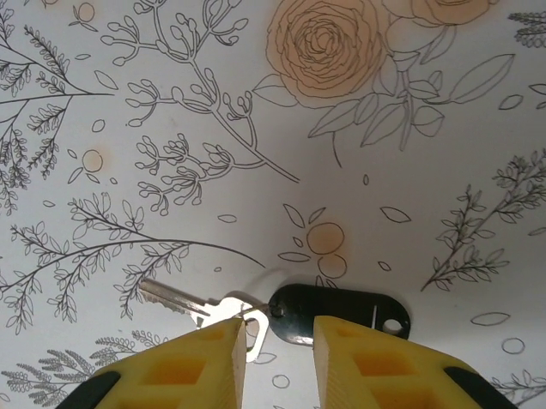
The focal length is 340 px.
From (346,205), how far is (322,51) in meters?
0.051

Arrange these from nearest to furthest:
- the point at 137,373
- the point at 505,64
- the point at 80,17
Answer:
1. the point at 137,373
2. the point at 505,64
3. the point at 80,17

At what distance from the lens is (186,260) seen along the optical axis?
4.98 inches

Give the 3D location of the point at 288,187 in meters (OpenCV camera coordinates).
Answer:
(0.005, -0.006, 0.116)

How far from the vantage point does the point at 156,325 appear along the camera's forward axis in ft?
0.435

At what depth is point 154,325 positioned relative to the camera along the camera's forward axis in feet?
0.436

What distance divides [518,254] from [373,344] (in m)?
0.065

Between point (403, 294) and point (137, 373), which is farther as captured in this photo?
point (403, 294)

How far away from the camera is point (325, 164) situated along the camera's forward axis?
11.2 centimetres

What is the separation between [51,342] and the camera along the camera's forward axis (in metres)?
0.144

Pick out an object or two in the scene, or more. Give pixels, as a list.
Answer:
- black oblong tag (342, 312)

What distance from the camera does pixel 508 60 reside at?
9.8cm

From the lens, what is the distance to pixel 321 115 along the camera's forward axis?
4.35 inches

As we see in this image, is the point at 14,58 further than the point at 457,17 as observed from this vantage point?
Yes

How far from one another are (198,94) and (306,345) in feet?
0.321

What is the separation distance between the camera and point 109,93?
12.5 centimetres

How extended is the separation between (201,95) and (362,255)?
0.079m

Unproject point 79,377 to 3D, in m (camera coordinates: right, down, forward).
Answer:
(-0.084, 0.075, 0.144)
